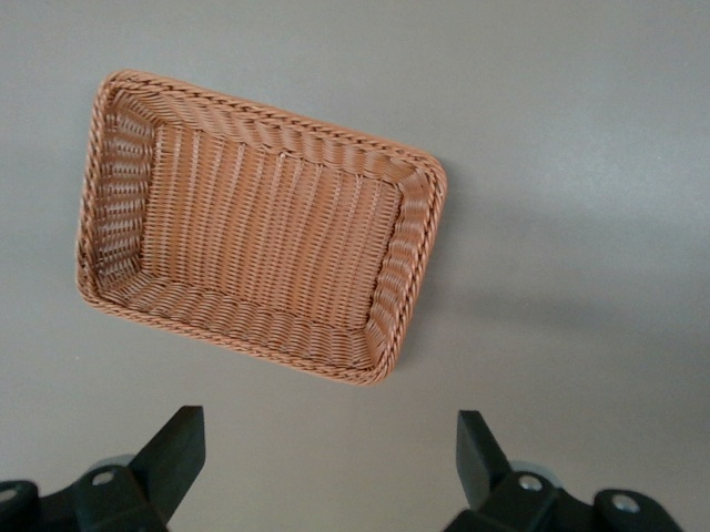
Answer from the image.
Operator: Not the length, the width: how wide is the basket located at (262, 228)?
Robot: My estimate is 9.6 inches.
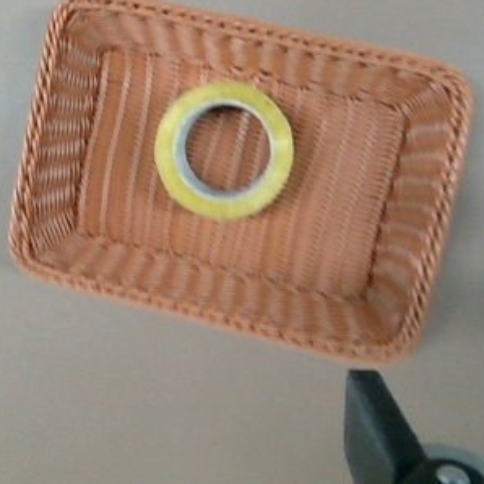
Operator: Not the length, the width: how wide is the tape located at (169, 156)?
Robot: My estimate is 4.7 inches.
